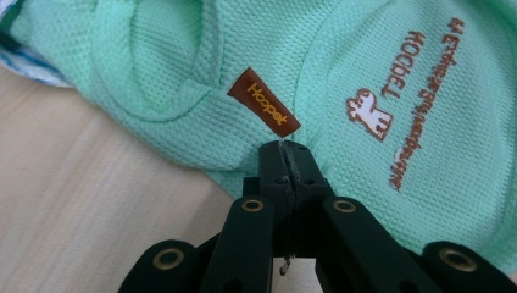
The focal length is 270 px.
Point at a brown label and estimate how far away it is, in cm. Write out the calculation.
Position in the image: (250, 90)
Edges: (237, 79), (290, 133)
Span in pixels = √((290 − 237)² + (133 − 79)²) = 76 px
Physical span ≈ 2.8 cm
Distance from the camera = focal length × physical span ÷ span in pixels = 270 × 2.8 ÷ 76 = 9.9 cm
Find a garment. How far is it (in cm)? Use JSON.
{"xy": [390, 73], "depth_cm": 12.5}
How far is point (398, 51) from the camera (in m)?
0.132
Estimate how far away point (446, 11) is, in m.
0.148
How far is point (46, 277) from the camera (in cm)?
9.7
